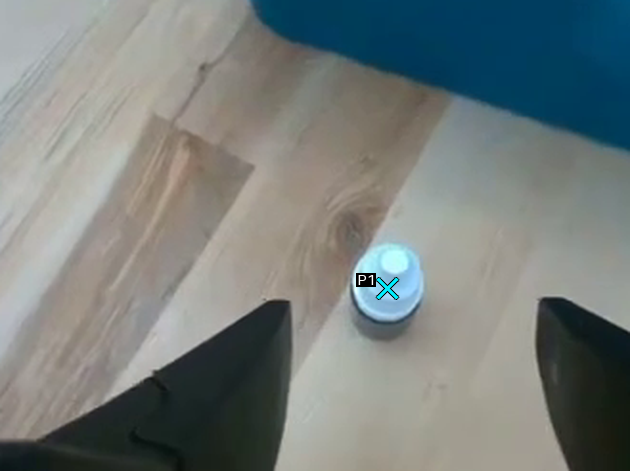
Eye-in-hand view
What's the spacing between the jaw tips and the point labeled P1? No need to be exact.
3 centimetres

